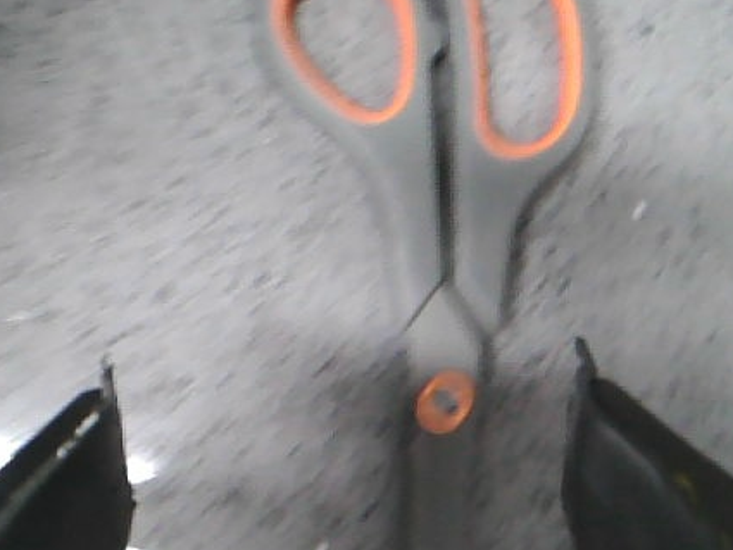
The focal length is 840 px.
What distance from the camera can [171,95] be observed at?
0.20 metres

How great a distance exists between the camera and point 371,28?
8.01 inches

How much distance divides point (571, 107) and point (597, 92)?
0.054 feet

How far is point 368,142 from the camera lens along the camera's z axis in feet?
0.63

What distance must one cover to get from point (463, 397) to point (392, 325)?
2.3 cm

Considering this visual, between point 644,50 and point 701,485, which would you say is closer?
point 701,485

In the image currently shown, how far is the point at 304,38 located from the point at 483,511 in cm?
11.8

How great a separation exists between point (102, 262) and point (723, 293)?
146mm

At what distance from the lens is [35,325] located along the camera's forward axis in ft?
0.63

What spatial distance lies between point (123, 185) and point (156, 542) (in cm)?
8.0

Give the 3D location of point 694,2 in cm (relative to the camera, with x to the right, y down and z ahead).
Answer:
(8.2, -6.9, 21.2)

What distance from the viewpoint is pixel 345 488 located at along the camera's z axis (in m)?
0.19

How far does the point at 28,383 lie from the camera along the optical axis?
0.19 metres

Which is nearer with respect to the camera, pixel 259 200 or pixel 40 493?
pixel 40 493

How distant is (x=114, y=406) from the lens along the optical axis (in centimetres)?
9.7

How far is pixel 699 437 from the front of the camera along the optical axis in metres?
0.20

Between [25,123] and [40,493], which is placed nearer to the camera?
[40,493]

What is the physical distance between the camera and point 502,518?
0.19 metres

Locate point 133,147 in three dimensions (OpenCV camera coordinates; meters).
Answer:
(-0.055, -0.030, 0.198)

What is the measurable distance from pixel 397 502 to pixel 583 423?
0.10 meters

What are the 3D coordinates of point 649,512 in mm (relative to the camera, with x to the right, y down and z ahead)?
(27, 23, 84)
